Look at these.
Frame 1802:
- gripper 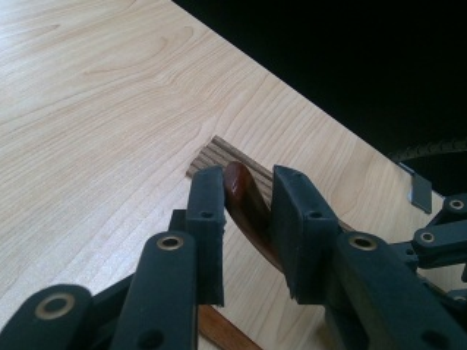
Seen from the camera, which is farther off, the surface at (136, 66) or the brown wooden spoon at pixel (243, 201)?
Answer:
the surface at (136, 66)
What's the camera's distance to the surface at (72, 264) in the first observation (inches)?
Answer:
7 inches
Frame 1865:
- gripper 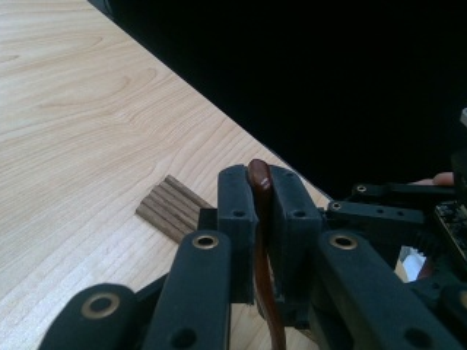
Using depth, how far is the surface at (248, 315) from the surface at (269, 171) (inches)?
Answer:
6 inches
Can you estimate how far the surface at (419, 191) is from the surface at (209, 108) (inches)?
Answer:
9 inches
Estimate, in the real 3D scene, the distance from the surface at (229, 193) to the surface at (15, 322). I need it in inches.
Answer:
6 inches
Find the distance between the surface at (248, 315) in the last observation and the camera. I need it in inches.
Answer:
9 inches
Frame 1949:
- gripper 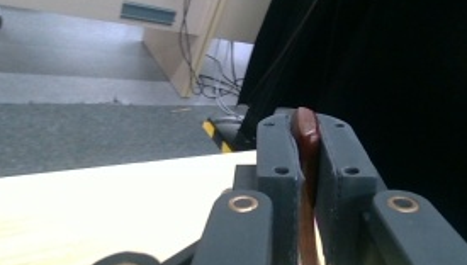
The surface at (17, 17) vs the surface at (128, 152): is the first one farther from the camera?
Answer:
yes
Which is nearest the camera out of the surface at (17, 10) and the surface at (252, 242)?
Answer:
the surface at (252, 242)
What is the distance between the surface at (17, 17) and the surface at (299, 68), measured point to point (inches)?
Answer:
53 inches
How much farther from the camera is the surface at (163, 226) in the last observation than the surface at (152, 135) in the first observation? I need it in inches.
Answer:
5 inches
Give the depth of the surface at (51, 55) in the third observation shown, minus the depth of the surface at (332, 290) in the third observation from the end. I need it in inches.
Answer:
62 inches
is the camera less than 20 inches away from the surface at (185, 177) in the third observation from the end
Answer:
yes
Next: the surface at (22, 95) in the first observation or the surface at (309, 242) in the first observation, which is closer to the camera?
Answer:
the surface at (309, 242) in the first observation
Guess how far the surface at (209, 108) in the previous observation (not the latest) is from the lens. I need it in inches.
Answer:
14 inches
